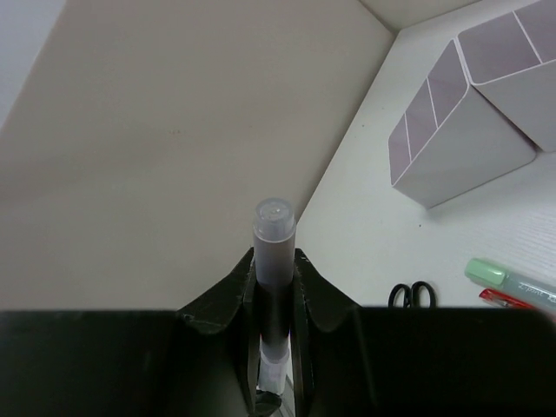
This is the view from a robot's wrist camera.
depth of point (262,349): 12.7 cm
nearer to lens (point (21,111) / point (96,269)): Point (21,111)
point (235,50) depth: 64.2 cm
viewer distance to point (158,176): 64.0 cm
point (14,307) range from camera: 59.6 cm
point (186,60) z distance from camera: 61.3 cm
Euclidean distance point (14,307) to point (262,349): 66.5 cm
